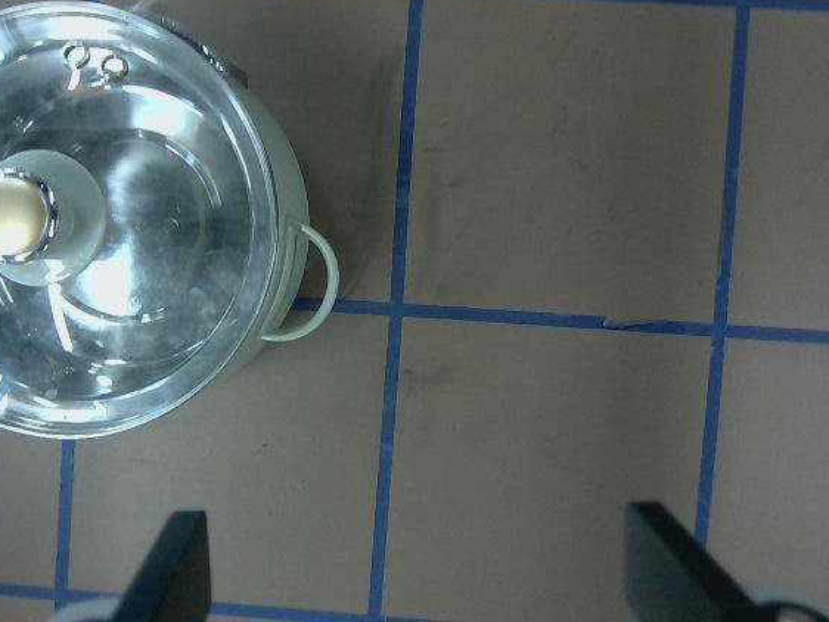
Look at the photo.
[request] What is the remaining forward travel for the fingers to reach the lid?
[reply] about 19.2 centimetres
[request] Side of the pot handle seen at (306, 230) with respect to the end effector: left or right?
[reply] left
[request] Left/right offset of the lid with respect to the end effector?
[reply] 15.3 centimetres to the left
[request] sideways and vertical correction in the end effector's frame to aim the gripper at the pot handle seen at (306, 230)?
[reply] 4.4 centimetres to the left and 5.8 centimetres up
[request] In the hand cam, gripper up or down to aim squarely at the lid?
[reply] up
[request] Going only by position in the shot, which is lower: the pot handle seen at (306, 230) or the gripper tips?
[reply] the gripper tips
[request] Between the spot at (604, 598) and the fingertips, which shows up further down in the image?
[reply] the spot at (604, 598)
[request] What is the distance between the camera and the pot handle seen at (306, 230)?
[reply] about 39.2 centimetres
